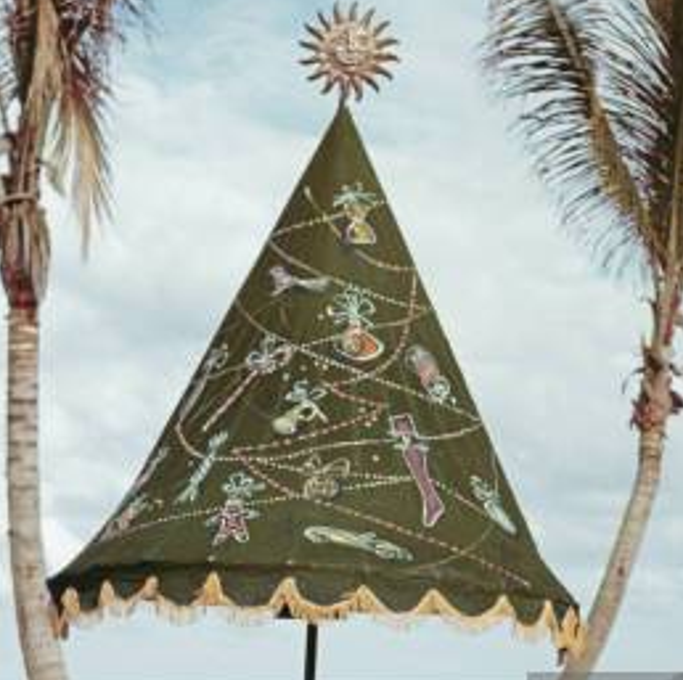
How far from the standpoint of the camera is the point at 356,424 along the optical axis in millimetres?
5618

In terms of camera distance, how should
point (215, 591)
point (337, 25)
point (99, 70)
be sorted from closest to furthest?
point (215, 591) < point (337, 25) < point (99, 70)

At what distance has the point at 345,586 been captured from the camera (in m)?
5.22

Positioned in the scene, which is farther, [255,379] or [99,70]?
[99,70]

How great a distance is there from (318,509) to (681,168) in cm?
861

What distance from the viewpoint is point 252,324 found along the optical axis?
5969 millimetres

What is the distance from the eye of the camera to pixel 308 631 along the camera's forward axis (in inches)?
237

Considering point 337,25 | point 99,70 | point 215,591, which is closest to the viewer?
point 215,591

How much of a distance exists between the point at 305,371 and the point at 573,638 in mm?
1143

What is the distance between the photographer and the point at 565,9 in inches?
546

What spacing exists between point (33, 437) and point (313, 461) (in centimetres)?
664

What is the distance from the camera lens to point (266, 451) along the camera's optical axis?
5587 millimetres

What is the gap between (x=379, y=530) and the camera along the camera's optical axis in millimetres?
5368

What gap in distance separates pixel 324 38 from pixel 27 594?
6518 mm

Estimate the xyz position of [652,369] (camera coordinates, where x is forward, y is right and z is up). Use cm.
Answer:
(1367, 225, -21)

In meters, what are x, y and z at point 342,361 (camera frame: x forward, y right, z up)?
(5.76, 0.00, -0.07)

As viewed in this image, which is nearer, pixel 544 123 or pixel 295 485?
pixel 295 485

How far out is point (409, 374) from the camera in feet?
19.0

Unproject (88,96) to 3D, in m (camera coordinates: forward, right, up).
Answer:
(12.36, -1.62, 1.56)

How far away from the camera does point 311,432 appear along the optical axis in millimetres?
5604

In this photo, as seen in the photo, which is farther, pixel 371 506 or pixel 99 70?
pixel 99 70

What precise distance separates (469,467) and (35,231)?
22.1 ft

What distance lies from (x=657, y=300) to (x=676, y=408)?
0.81 metres
